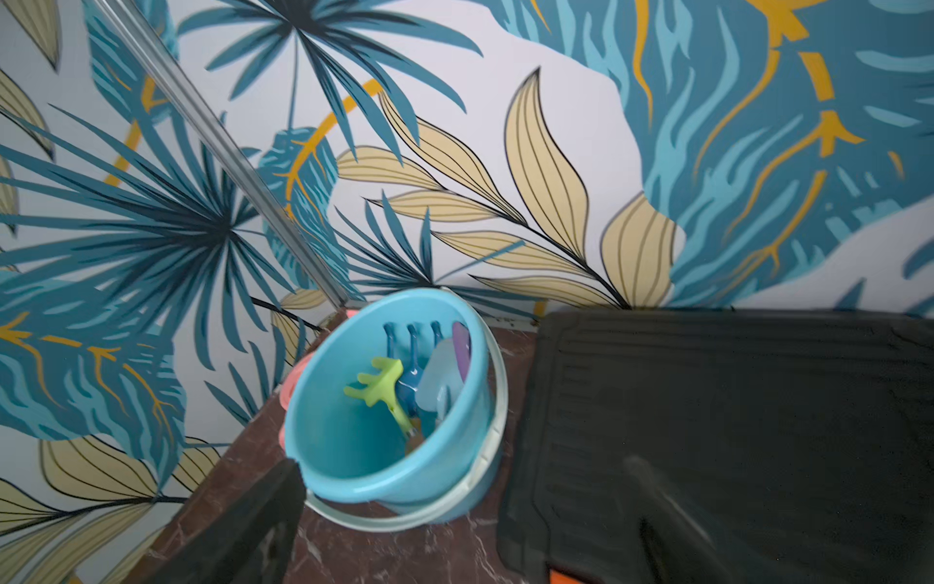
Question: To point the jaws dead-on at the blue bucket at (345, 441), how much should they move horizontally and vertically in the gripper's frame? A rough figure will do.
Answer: left: 133 mm / down: 230 mm

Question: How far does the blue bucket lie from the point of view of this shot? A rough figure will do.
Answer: 379 mm

